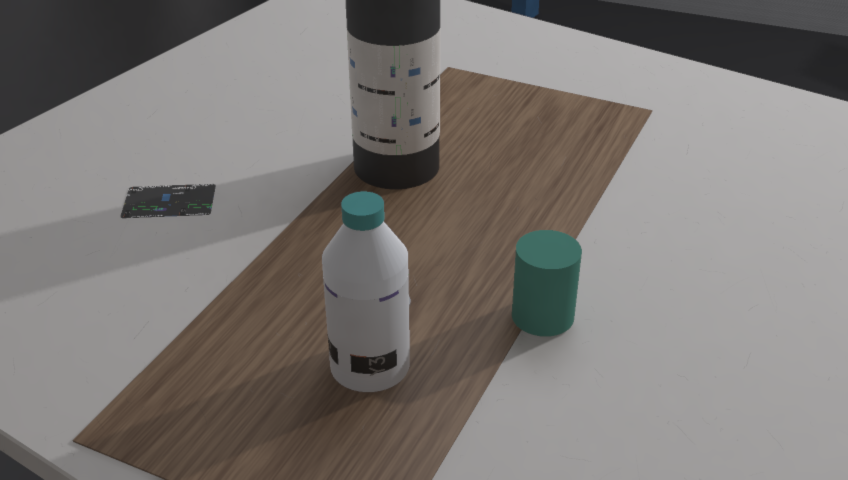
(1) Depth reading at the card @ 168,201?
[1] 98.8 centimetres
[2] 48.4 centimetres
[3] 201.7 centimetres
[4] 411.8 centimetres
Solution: 1
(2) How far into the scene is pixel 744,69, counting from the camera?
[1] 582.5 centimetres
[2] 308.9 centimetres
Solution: 2
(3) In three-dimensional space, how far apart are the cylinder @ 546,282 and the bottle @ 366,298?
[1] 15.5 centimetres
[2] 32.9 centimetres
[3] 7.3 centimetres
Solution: 1
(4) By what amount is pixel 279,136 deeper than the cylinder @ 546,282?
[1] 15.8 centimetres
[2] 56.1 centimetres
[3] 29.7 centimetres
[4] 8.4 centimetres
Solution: 3
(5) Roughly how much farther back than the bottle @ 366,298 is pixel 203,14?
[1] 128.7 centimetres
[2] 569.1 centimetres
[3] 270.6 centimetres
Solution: 3
